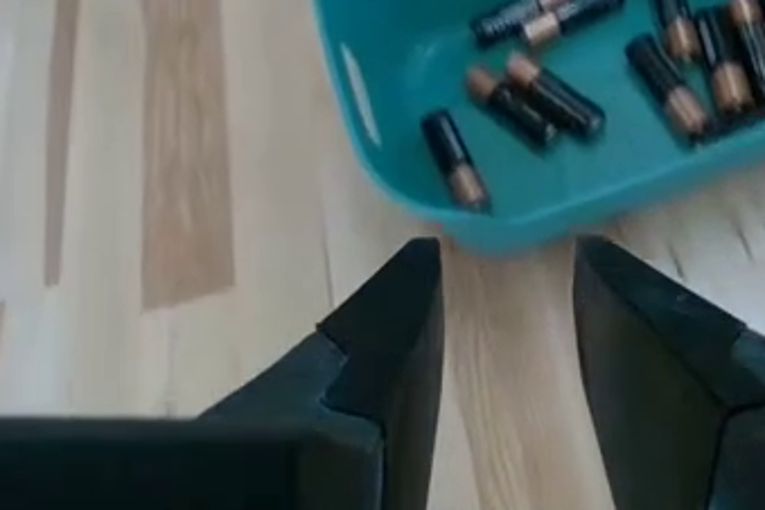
If you want to line up with the coppery-ended battery @ <436, 127>, is it a left or a right move? Left
The coppery-ended battery @ <436, 127>: how far in front of the fingers, along the direction the hand points? 20.5 cm
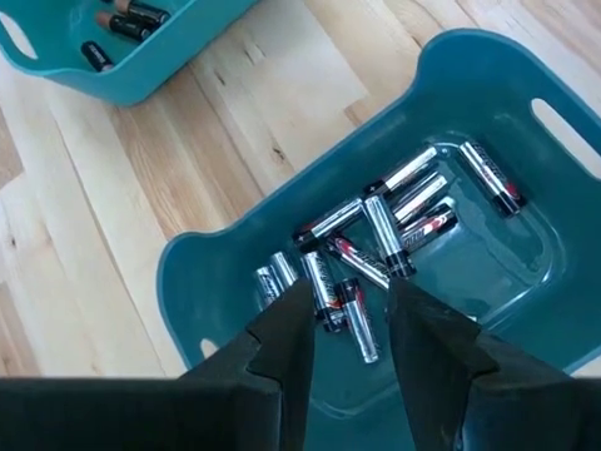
If you want to line up with the teal tray @ <552, 271>, is it a left or a right move? Right
The small battery @ <349, 292>: how far in front of the fingers, along the direction the hand points? 11.7 cm
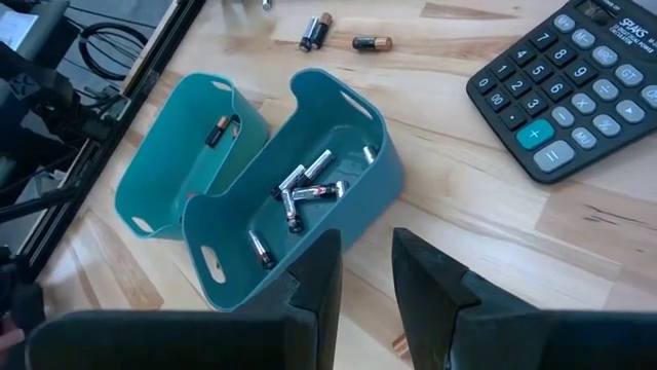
If you want to line up with the teal tray @ <179, 169>, is it a left or a right move? Left
The black copper-ended battery @ <324, 22>: how far in front of the fingers, along the direction the hand points? 39.3 cm
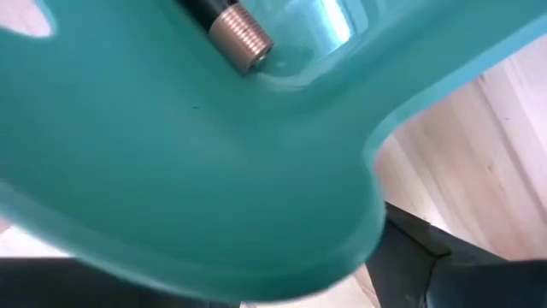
If you want to line up with the coppery-ended battery @ <238, 35>, is it a left or a right move? Left
